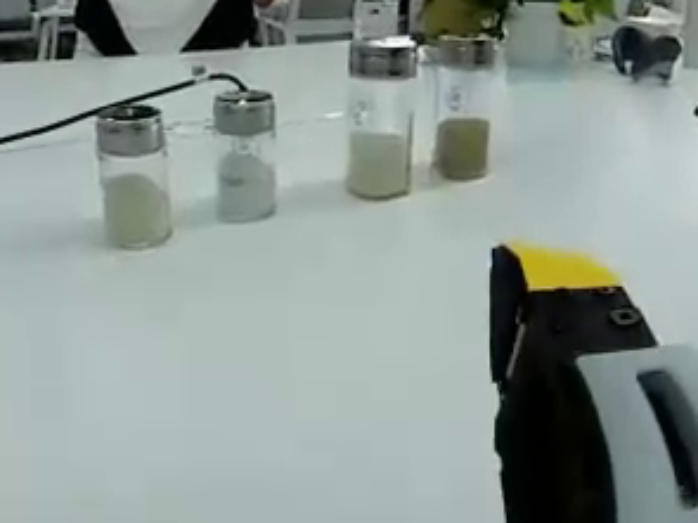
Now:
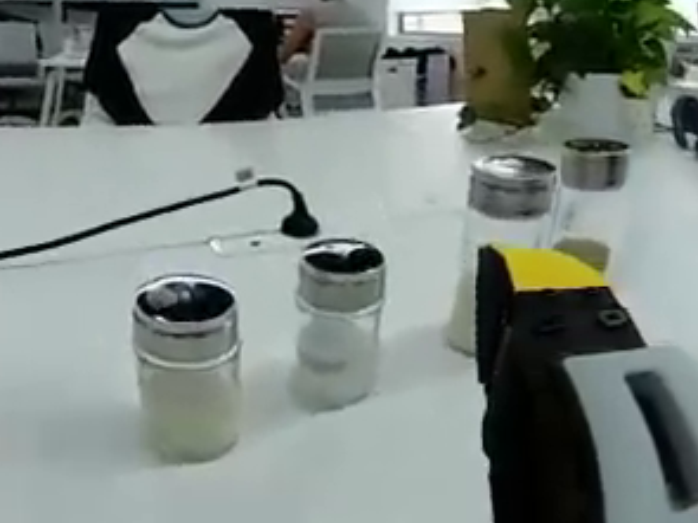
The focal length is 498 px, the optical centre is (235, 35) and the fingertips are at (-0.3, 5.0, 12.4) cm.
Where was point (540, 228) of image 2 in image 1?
[412, 94]
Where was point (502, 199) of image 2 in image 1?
[374, 64]
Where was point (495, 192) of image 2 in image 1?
[368, 59]
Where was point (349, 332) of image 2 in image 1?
[253, 154]
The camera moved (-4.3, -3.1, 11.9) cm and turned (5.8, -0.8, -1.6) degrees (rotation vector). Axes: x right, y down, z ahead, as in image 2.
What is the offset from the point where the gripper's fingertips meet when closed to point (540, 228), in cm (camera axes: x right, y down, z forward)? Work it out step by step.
Match in image 1: (412, 94)
Lens distortion: too large to triangulate
Depth by eye: about 23.4 cm
Right of the camera: about 17.7 cm
Down from the camera: about 11.2 cm
From the fingertips = (right, down, depth) - fingertips = (17.7, 11.2, 23.4) - (-0.3, 5.0, 12.4) = (18.0, 6.2, 11.0) cm
If I closed now, would that point be between the fingertips? no
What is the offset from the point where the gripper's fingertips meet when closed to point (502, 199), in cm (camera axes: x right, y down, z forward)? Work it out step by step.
Match in image 1: (374, 64)
Lens distortion: too large to triangulate
Depth by eye: about 23.6 cm
Right of the camera: about 14.8 cm
Down from the camera: about 9.1 cm
From the fingertips = (right, down, depth) - fingertips = (14.8, 9.1, 23.6) - (-0.3, 5.0, 12.4) = (15.1, 4.1, 11.2) cm
If I closed now, would that point be between the fingertips? no
